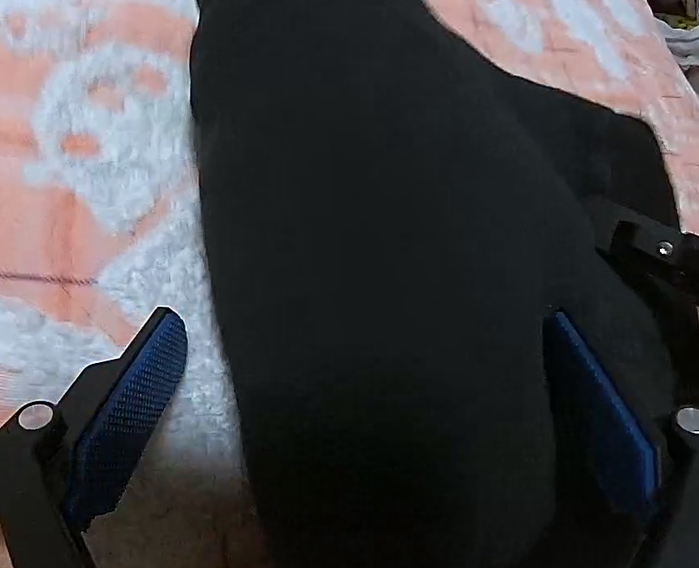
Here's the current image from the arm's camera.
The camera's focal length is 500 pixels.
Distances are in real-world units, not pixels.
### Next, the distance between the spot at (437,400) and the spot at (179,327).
0.060m

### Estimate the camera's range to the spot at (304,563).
0.103m

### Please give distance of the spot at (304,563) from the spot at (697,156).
0.466m

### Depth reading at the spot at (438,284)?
0.107m

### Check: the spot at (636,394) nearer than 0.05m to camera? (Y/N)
N

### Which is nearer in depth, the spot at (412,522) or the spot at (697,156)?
the spot at (412,522)

